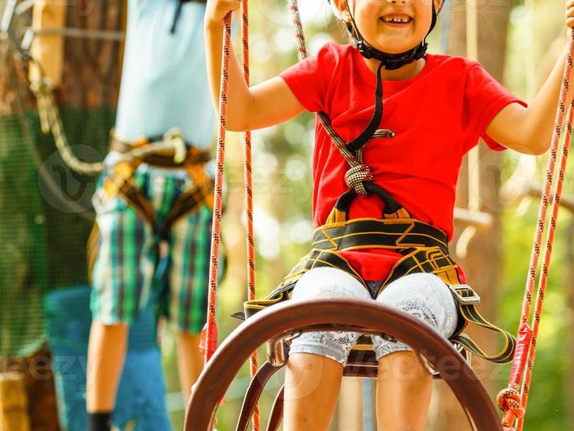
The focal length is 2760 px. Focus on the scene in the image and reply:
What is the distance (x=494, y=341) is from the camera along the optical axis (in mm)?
21147

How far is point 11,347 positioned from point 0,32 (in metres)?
1.23

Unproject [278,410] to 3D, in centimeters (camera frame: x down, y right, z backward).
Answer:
(46, -2, -651)

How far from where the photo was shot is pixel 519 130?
21.0ft

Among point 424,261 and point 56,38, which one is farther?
point 56,38

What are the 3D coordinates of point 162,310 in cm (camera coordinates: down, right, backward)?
(34, -44, -978)

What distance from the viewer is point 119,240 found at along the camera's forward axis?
956 centimetres

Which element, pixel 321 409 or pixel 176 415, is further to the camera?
pixel 176 415

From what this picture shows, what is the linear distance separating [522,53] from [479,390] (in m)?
33.1

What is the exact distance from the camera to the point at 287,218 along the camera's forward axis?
36634mm

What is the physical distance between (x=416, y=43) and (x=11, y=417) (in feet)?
14.8

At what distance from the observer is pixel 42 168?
1105cm

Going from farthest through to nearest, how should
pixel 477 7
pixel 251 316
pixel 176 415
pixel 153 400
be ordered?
pixel 176 415 > pixel 477 7 > pixel 153 400 > pixel 251 316

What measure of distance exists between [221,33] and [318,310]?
1107 millimetres

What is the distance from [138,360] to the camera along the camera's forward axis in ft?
35.0

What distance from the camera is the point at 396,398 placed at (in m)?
5.78

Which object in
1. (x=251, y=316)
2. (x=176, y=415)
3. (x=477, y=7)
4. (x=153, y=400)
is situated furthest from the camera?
(x=176, y=415)

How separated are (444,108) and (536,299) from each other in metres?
0.65

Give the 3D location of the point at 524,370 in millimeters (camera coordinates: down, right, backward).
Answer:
(334, 512, -5937)

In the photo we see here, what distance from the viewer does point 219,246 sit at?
6110 millimetres

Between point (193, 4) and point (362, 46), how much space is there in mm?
3414

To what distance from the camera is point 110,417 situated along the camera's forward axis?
32.3 ft

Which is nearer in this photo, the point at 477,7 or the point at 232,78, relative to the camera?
the point at 232,78
